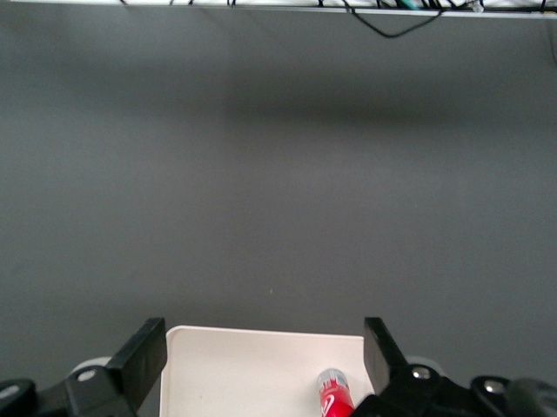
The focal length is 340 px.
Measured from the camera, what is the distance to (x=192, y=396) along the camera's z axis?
58.6cm

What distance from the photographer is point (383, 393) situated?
8.4 centimetres

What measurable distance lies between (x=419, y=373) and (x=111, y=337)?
632 mm

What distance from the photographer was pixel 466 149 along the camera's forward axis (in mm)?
594

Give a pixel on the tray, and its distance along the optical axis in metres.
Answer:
(253, 369), 0.587 metres

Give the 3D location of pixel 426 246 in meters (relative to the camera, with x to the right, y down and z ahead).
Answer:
(0.254, 0.066, 0.591)

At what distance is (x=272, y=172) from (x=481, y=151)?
0.38 meters

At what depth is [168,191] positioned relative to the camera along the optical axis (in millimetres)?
596

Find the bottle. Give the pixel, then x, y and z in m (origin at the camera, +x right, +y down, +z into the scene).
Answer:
(335, 399), at (0.076, 0.272, 0.474)

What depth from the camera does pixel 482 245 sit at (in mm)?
590

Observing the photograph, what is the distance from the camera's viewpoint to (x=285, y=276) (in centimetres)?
59.2

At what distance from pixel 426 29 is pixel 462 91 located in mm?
129

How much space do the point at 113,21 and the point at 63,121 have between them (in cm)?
20.4

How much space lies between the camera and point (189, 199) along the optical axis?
596 millimetres

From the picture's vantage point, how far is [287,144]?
596 mm

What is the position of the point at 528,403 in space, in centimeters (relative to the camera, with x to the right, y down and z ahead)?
(5.9, 4.7, 8.0)
